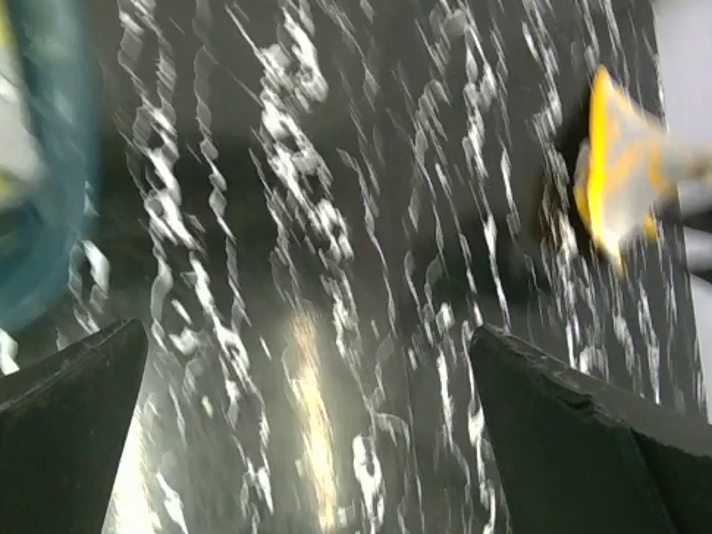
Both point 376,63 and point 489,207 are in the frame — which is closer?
point 376,63

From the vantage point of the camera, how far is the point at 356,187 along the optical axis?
1.574 ft

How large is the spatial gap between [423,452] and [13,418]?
1.493ft

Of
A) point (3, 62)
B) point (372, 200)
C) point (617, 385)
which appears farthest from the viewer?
point (617, 385)

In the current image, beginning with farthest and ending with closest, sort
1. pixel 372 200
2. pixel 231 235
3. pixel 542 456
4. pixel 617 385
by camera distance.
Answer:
pixel 617 385 → pixel 372 200 → pixel 231 235 → pixel 542 456

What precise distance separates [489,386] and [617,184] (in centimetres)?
54.2

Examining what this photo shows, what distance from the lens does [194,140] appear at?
399 mm

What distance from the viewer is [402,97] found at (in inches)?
20.37

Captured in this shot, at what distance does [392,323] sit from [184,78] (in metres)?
0.256

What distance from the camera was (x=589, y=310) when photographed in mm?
659

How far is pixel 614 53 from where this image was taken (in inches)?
28.79

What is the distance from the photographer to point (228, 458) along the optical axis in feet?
1.301

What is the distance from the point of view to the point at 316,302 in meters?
0.448

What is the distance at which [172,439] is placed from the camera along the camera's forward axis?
0.374 m

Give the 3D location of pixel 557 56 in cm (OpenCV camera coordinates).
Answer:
(22.7, -23.9, 66.0)

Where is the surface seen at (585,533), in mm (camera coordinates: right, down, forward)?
(36, 42, 91)

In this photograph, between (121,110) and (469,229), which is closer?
(121,110)

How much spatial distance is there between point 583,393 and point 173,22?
1.287 ft

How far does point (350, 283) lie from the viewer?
468 millimetres

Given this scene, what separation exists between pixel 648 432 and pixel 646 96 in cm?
80.4

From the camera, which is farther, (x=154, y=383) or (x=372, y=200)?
(x=372, y=200)

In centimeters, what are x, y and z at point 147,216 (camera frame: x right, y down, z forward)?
(-14.0, -3.4, 37.5)

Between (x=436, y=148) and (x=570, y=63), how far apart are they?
0.253 meters
